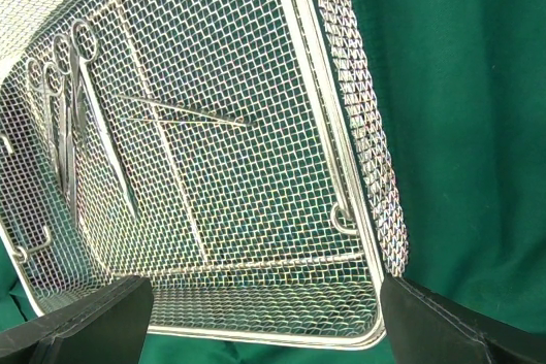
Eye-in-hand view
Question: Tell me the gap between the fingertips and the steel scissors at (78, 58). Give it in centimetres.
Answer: approx. 27.2cm

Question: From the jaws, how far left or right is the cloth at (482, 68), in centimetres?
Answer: right by 10.1cm

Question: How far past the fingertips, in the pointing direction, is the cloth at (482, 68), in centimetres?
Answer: approx. 9.0cm

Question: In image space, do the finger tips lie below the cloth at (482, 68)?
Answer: yes

